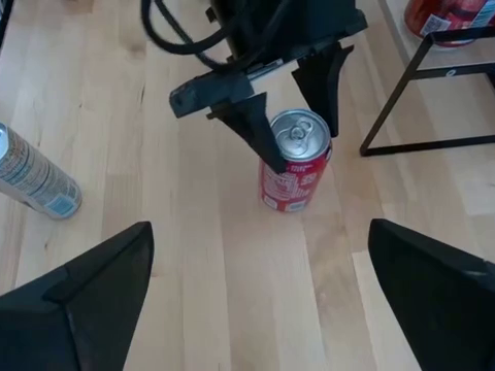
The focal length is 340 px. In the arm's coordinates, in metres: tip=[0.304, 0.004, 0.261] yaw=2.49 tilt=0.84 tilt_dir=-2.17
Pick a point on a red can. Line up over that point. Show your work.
Red can: pixel (291, 170)
Going straight down, the gripper lands at: (255, 322)
Offset right in the picture ≈ 0.037 m
Offset up in the picture ≈ 0.119 m
Picture right, in the arm's axes = (cos(yaw), sin(yaw)) = (cos(2.49), sin(2.49)) = (-0.795, 0.606)
Picture up, in the arm's axes = (-sin(yaw), cos(yaw)) = (-0.606, -0.795)
Move = offset right * picture right + offset up * picture up = 0.037 * (-0.795, 0.606) + 0.119 * (-0.606, -0.795) = (-0.102, -0.072) m
Target = tip + move = (0.304, 0.004) + (-0.102, -0.072) = (0.202, -0.068) m
Length of the move = sqrt((-0.102)^2 + (-0.072)^2) = 0.125 m
Lined up before the move (within 0.02 m)? 0.125 >= 0.02, so no
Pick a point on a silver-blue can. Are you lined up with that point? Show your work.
Silver-blue can: pixel (14, 170)
Going straight down, the gripper lands at: (255, 322)
Offset right in the picture ≈ -0.211 m
Offset up in the picture ≈ 0.115 m
Picture right, in the arm's axes = (cos(yaw), sin(yaw)) = (cos(2.49), sin(2.49)) = (-0.795, 0.606)
Picture up, in the arm's axes = (-sin(yaw), cos(yaw)) = (-0.606, -0.795)
Move = offset right * picture right + offset up * picture up = -0.211 * (-0.795, 0.606) + 0.115 * (-0.606, -0.795) = (0.098, -0.219) m
Target = tip + move = (0.304, 0.004) + (0.098, -0.219) = (0.402, -0.215) m
Length of the move = sqrt(0.098^2 + (-0.219)^2) = 0.240 m
Lined up (within 0.02 m)? 0.240 >= 0.02, so no
